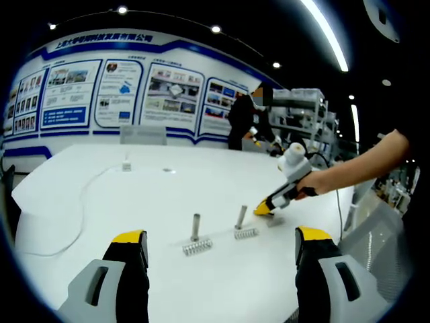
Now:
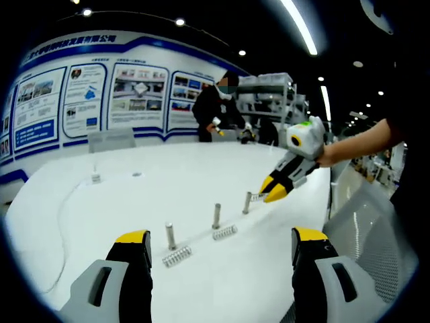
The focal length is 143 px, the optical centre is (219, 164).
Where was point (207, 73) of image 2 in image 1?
[242, 82]
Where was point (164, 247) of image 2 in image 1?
[187, 237]
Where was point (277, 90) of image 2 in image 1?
[309, 106]
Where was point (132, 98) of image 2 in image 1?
[167, 98]
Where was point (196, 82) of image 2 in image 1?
[230, 90]
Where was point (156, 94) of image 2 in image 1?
[191, 98]
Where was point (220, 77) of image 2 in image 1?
[254, 88]
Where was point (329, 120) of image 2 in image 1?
[357, 141]
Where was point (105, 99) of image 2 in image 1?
[140, 96]
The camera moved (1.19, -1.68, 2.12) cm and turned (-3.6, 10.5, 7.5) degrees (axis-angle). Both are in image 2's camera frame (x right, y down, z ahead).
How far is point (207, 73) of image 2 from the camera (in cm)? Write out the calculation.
Same point in image 1: (242, 82)
Lens distortion: too large to triangulate
Estimated depth ≈ 241.5 cm
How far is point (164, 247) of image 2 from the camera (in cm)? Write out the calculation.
Same point in image 1: (187, 237)
Lens distortion: too large to triangulate
Estimated depth ≈ 21.0 cm
